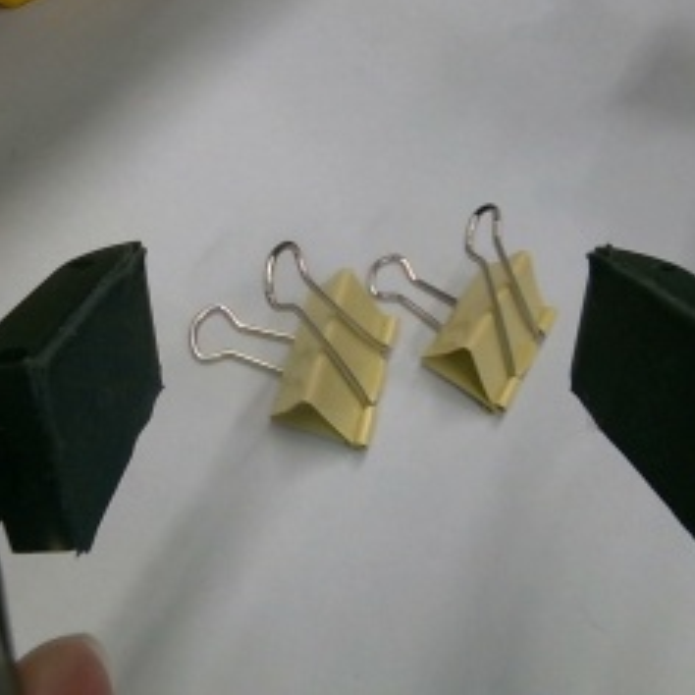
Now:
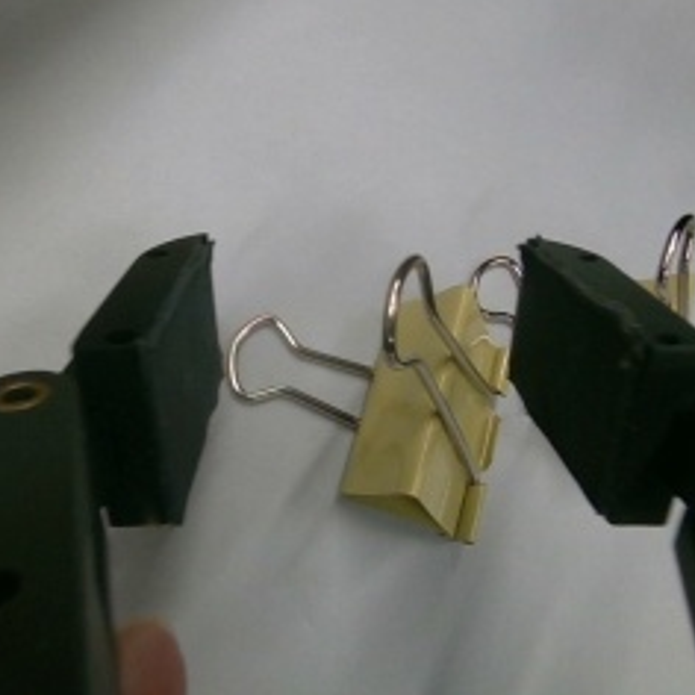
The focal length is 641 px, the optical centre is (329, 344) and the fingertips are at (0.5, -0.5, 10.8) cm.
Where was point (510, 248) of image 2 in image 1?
[402, 249]
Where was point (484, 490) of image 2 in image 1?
[374, 409]
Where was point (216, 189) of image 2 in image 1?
[179, 225]
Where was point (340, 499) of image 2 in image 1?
[272, 424]
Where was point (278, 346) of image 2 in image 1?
[226, 324]
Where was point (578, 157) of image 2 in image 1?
[457, 180]
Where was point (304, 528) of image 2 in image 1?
[248, 445]
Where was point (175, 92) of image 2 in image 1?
[148, 162]
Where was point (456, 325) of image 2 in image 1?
[339, 295]
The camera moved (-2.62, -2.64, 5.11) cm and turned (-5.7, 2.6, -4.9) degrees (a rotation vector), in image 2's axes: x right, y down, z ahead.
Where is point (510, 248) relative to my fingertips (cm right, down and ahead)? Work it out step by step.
Match in image 1: (402, 249)
Lens distortion: small
Corrected for the turn = (402, 249) rotated by (5.7, -2.6, 4.9) degrees = (385, 189)
Shift in x = 385 - 510 = -125 px
Pixels from centre = 385 - 329 = 56 px
Depth = (focal length * move right - pixels from centre * move ahead) / shift = (641 * (-2.62) - 56 * 5.11) / (-125) = (-1679.42 - 286.16) / (-125) = -1965.58 / (-125) = 15.7 cm
Right of the camera = (x - centre x) * depth / focal length = (510 - 329) * 15.7 / 641 = 4.4 cm
Down from the camera = (y - centre y) * depth / focal length = (248 - 344) * 15.7 / 641 = -2.4 cm
Offset = (right, down, depth) - fingertips = (4.4, -2.4, 15.7) - (0.5, -0.5, 10.8) = (3.9, -1.9, 4.9) cm
Between the fingers? no
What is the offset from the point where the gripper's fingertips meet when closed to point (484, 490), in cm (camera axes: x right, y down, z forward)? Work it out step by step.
Match in image 1: (374, 409)
Lens distortion: small
Corrected for the turn = (374, 409) rotated by (5.7, -2.6, 4.9) degrees = (342, 347)
Shift in y = 347 - 490 = -143 px
Pixels from centre = 347 - 344 = 3 px
Depth = (focal length * move down - pixels from centre * move ahead) / shift = (641 * (-2.64) - 3 * 5.11) / (-143) = (-1692.24 - 15.33) / (-143) = -1707.57 / (-143) = 11.9 cm
Right of the camera = (x - centre x) * depth / focal length = (484 - 329) * 11.9 / 641 = 2.9 cm
Down from the camera = (y - centre y) * depth / focal length = (490 - 344) * 11.9 / 641 = 2.7 cm
Offset = (right, down, depth) - fingertips = (2.9, 2.7, 11.9) - (0.5, -0.5, 10.8) = (2.4, 3.2, 1.1) cm
Between the fingers? no
